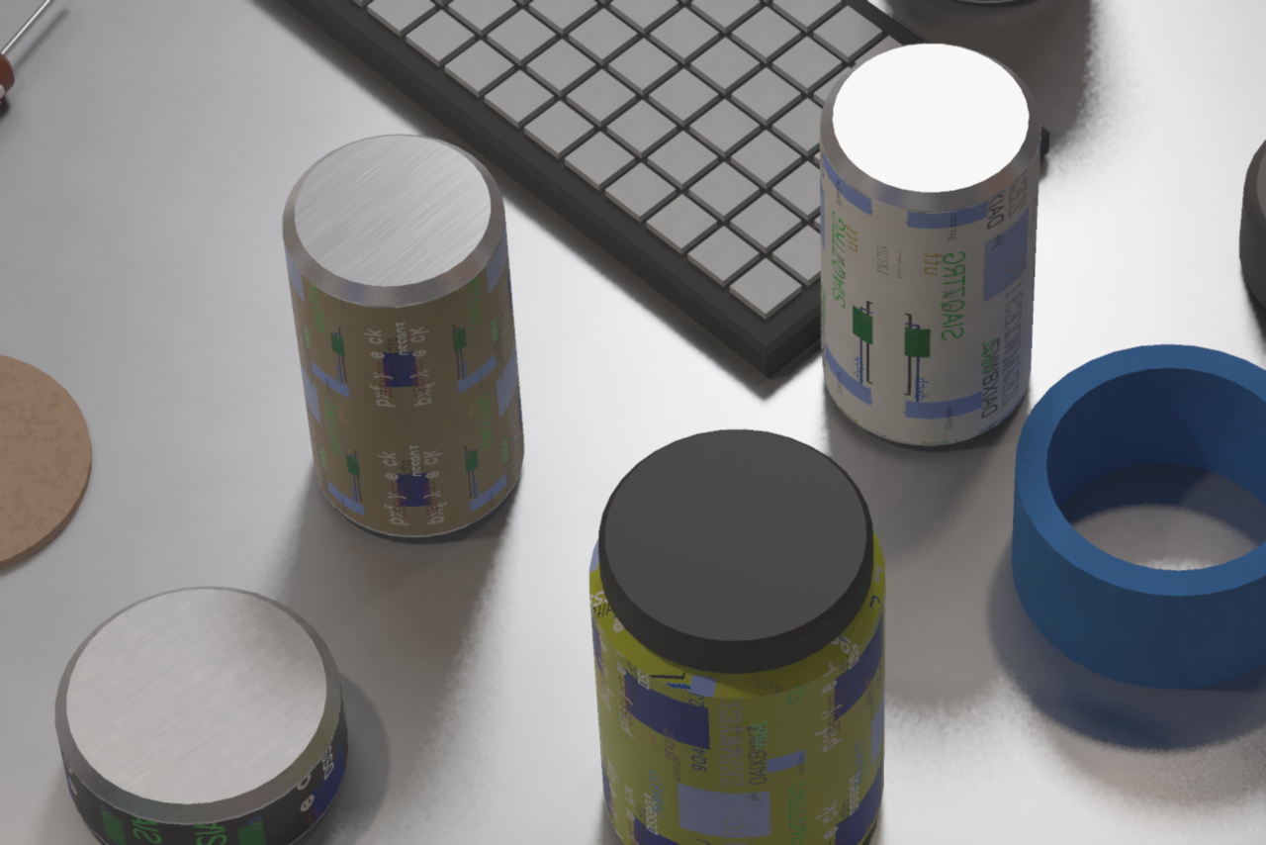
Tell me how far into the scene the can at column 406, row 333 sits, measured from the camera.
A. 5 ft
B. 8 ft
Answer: A. 5 ft
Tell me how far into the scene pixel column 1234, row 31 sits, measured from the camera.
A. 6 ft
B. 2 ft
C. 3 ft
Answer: A. 6 ft
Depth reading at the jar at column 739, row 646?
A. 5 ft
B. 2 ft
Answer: A. 5 ft
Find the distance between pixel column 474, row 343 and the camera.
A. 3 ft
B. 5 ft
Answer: B. 5 ft
